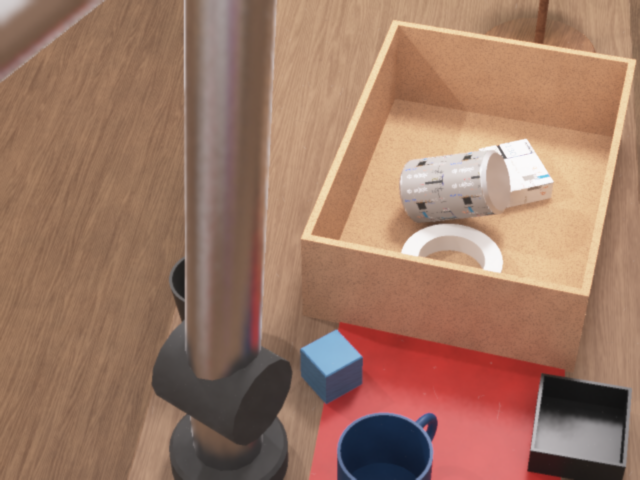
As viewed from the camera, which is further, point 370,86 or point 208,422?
point 370,86

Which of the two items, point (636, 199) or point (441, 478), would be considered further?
point (636, 199)

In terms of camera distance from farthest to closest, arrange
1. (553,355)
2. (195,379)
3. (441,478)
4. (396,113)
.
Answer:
(396,113), (553,355), (441,478), (195,379)

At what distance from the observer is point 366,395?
1.402 meters

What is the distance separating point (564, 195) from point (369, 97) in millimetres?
265

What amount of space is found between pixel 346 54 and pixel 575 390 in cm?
64.0

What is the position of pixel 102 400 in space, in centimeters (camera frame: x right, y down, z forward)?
(-36.5, 26.9, 225.0)

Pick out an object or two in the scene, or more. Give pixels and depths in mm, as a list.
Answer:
- tray [580, 429]: 1365 mm
- mug [387, 448]: 1318 mm

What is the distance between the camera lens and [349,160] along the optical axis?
1.529 meters

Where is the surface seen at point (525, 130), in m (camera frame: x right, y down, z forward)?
(0.260, -0.139, 1.700)

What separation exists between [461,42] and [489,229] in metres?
0.246

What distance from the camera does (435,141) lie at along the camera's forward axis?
1.686 metres

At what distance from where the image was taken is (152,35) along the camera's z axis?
9.750 feet

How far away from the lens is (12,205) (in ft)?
8.491

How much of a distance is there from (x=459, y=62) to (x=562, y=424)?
1.698ft

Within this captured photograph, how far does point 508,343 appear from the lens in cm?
142.1

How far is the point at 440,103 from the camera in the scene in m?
1.730

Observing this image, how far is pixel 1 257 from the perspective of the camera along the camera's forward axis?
2.489 metres
